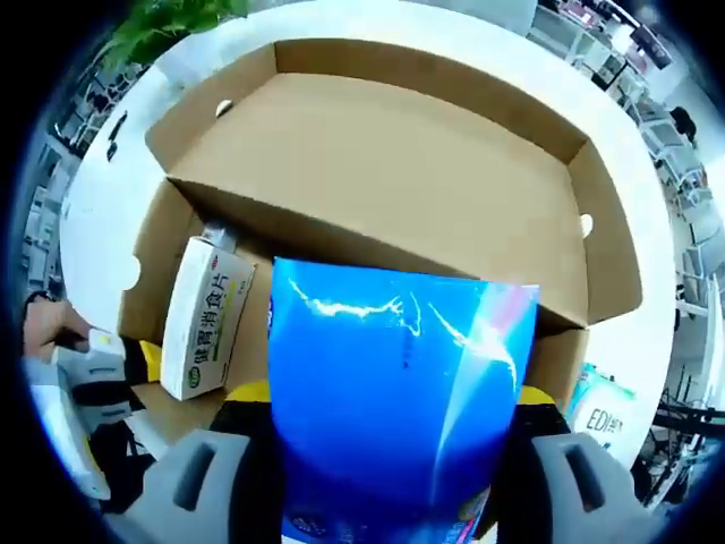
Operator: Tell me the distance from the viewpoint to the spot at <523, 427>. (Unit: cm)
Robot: Roughly 6.0 centimeters
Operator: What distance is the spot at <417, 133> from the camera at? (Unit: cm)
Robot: Roughly 13.2 centimeters
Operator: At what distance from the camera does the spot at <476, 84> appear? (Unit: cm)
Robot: Roughly 12.5 centimeters
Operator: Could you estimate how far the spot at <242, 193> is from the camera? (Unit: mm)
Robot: Roughly 110 millimeters
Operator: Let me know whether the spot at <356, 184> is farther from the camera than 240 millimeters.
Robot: No
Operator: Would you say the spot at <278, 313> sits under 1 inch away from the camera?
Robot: No
